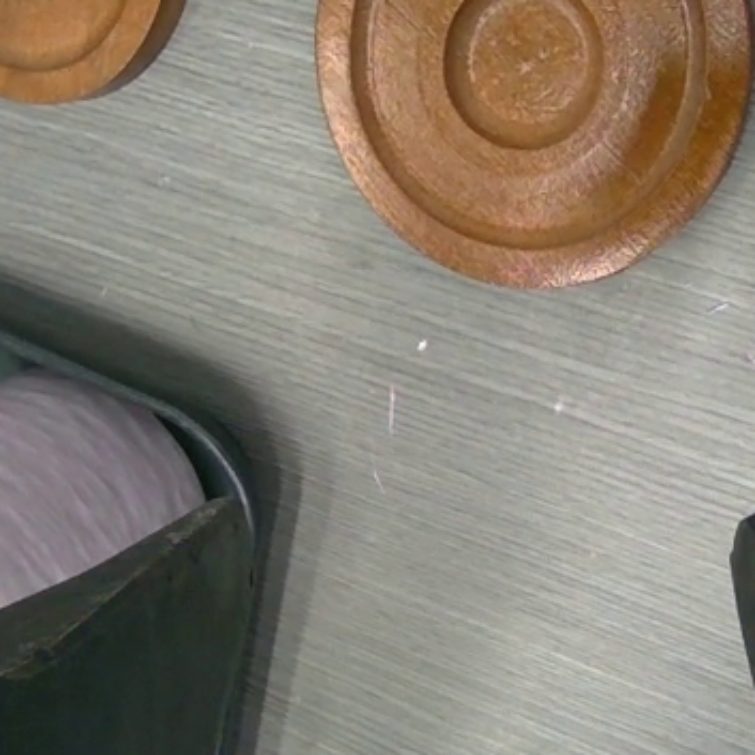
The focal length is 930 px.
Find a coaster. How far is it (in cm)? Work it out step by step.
Position in the image: (535, 28)
Opposite edges: (321, 88), (749, 88)
Apparent span = 749 - 321 = 428 px
Physical span ≈ 10.7 cm
Depth = focal length × physical span / apparent span = 930 × 10.7 / 428 = 23.2 cm
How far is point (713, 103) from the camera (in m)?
0.212
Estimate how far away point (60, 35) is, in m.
0.259
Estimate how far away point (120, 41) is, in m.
0.253
